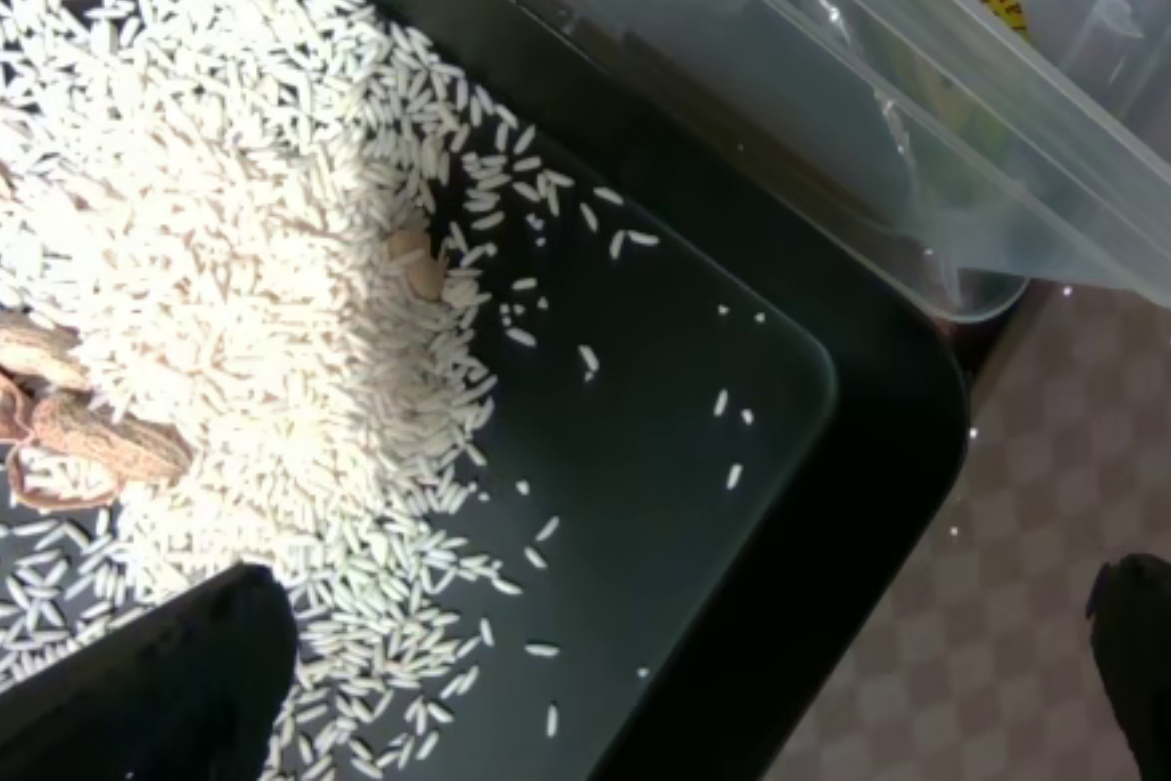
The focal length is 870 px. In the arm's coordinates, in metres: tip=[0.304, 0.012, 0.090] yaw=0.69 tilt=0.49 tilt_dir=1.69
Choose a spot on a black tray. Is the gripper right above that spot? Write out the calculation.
Black tray: pixel (712, 584)
Going straight down, the gripper lands at: (554, 432)
Error right in the image ≈ 0.038 m
Error up in the image ≈ -0.038 m
Image right, in the arm's axes = (cos(yaw), sin(yaw)) = (cos(0.69), sin(0.69)) = (0.771, 0.637)
Image up, in the arm's axes = (-sin(yaw), cos(yaw)) = (-0.637, 0.771)
Move = error right × image right + error up × image up = 0.038 × (0.771, 0.637) + (-0.038) × (-0.637, 0.771) = (0.054, -0.005) m
Goal = tip + move = (0.304, 0.012) + (0.054, -0.005) = (0.358, 0.007) m
Length of the move = √(0.054² + (-0.005)²) = 0.054 m
Lined up (within 0.02 m)? 0.054 ≥ 0.02, so no
